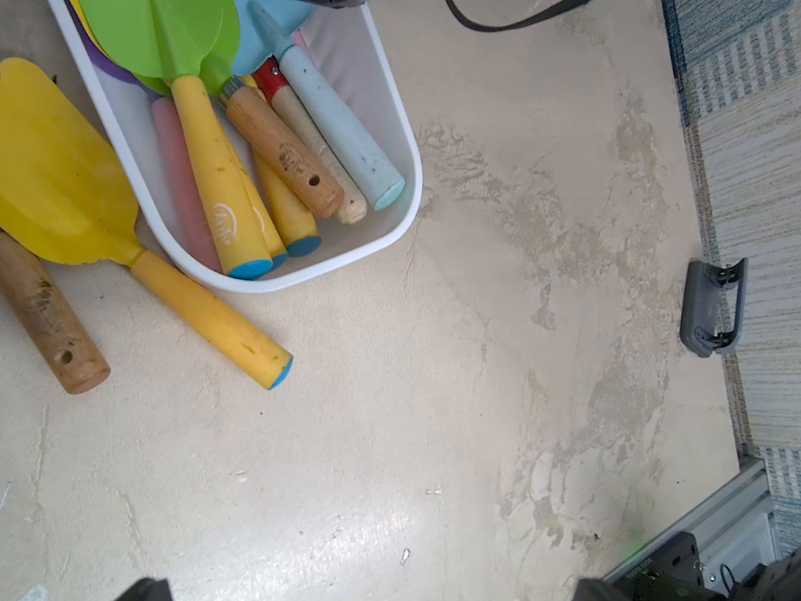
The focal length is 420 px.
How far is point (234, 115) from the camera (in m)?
0.236
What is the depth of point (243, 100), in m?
0.233
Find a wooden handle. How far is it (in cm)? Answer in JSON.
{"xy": [41, 315], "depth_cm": 20.0}
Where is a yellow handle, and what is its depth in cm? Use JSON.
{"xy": [207, 315], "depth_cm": 24.0}
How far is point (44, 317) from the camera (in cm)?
20.1
